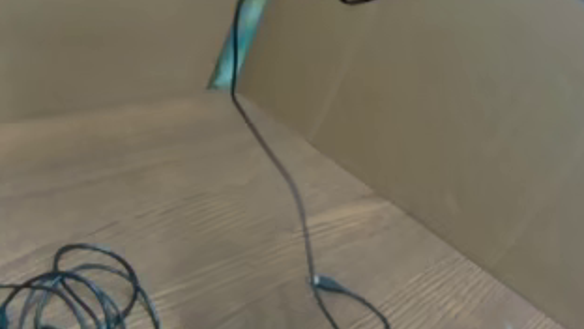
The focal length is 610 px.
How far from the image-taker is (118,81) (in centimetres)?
100.2

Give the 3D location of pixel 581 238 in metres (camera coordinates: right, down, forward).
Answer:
(0.414, 0.108, 0.967)

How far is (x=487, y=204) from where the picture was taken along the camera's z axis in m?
1.033

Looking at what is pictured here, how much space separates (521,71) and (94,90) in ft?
2.155

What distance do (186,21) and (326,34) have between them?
10.10 inches

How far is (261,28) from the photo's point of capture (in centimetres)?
121.0

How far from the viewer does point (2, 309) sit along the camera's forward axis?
0.585m

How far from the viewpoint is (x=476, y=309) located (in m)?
0.943

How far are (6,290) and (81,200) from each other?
19.5 cm

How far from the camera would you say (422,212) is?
1.098 meters

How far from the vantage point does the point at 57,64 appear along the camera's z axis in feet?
2.875

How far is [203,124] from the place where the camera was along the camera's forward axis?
109.3 centimetres

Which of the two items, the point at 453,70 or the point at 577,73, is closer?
the point at 577,73

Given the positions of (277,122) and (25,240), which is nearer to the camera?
(25,240)

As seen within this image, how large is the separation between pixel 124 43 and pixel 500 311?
0.711 metres

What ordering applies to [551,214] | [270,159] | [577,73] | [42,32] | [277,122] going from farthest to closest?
[277,122] > [270,159] > [551,214] > [577,73] > [42,32]

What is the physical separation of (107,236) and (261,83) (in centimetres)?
58.2

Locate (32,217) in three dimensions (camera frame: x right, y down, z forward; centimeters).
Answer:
(-32.1, 6.7, 71.6)

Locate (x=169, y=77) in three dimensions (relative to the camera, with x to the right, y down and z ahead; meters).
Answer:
(-0.227, -0.161, 1.104)

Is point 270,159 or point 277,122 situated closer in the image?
point 270,159

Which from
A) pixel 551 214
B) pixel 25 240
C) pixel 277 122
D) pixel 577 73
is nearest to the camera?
pixel 25 240

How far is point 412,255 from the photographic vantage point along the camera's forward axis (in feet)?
3.289

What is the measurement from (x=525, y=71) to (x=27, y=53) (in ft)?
2.378
